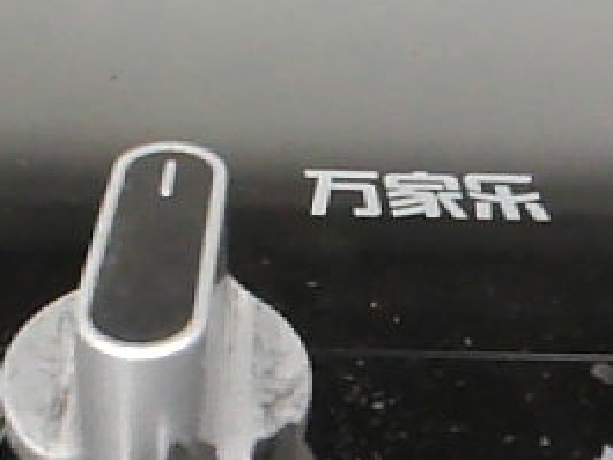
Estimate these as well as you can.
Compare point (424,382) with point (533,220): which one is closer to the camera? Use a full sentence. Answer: Looking at point (424,382) and point (533,220), the camera sits closer to point (424,382).
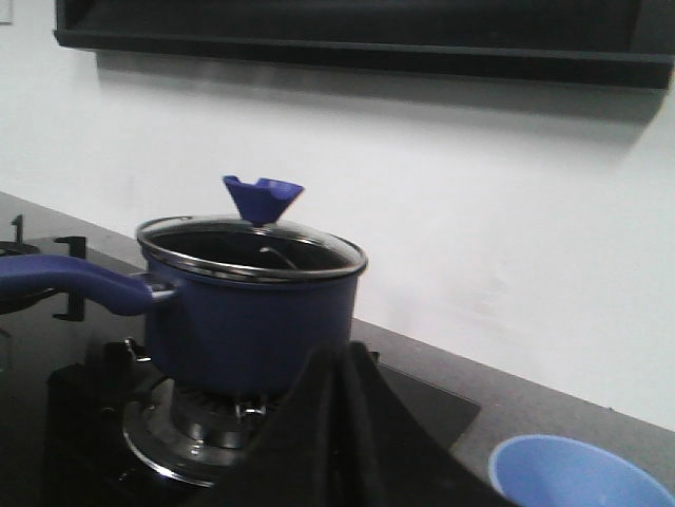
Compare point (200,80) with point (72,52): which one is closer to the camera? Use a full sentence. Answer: Looking at point (200,80) and point (72,52), the camera sits closer to point (200,80).
